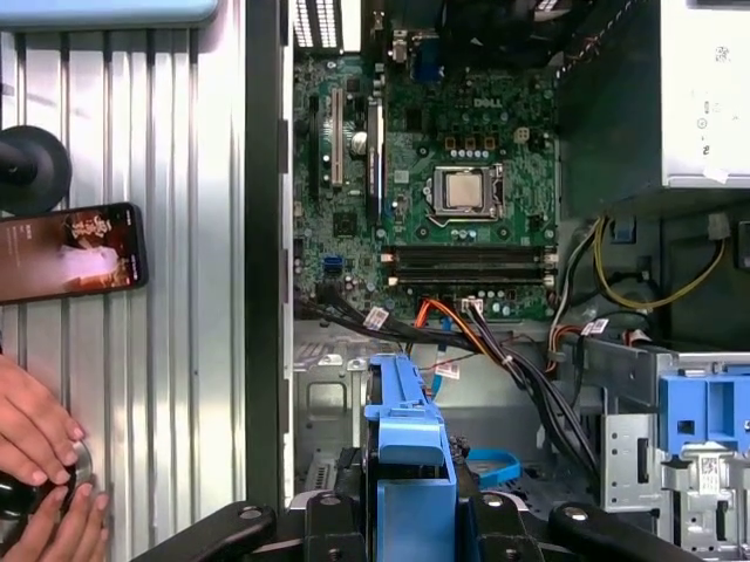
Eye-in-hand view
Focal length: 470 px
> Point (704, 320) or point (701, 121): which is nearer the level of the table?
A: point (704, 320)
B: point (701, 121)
A
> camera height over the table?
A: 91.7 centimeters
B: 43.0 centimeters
B
